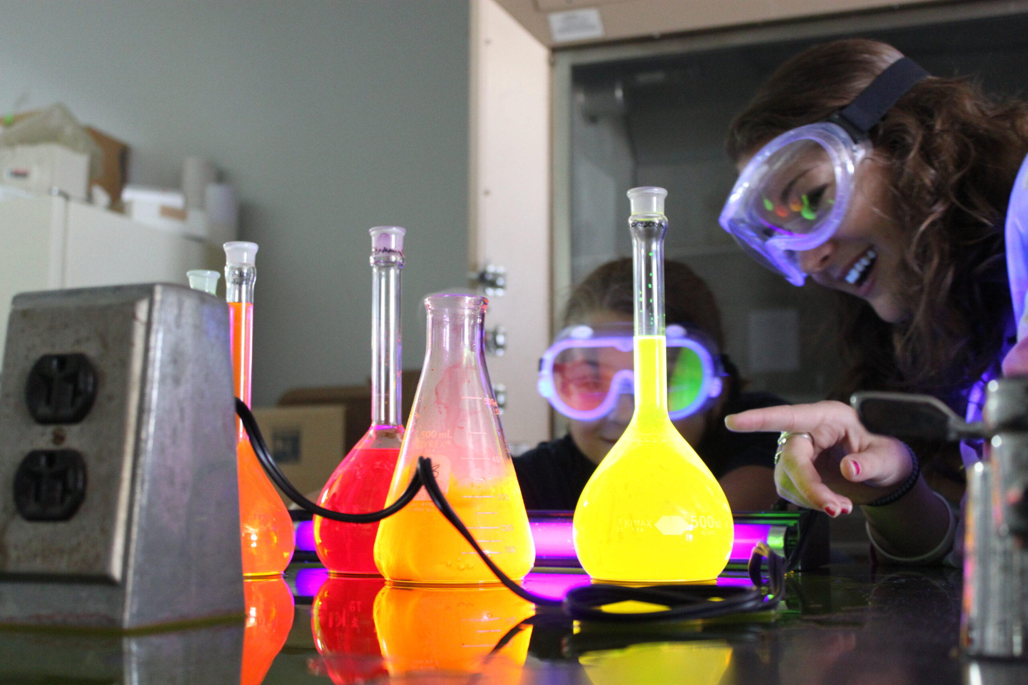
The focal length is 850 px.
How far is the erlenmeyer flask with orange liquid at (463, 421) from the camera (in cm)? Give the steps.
Edge pixels: (454, 294), (454, 583)
Actual size ≈ 19.4 cm
Size in the image = 583 - 294 = 289 px
Distance = focal length · actual size / size in the image = 850 · 19.4 / 289 = 57.1 cm
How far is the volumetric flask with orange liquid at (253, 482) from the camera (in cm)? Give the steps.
Edge pixels: (248, 242), (269, 575)
Actual size ≈ 24.5 cm
Size in the image = √((269 - 248)² + (575 - 242)²) = 334 px
Distance = focal length · actual size / size in the image = 850 · 24.5 / 334 = 62.4 cm
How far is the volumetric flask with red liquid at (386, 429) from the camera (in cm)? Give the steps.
Edge pixels: (404, 229), (340, 574)
Actual size ≈ 26.6 cm
Size in the image = √((404 - 340)² + (574 - 229)²) = 351 px
Distance = focal length · actual size / size in the image = 850 · 26.6 / 351 = 64.4 cm
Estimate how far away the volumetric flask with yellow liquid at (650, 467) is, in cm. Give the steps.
Edge pixels: (655, 187), (652, 582)
Actual size ≈ 25.2 cm
Size in the image = √((655 - 652)² + (582 - 187)²) = 395 px
Distance = focal length · actual size / size in the image = 850 · 25.2 / 395 = 54.2 cm
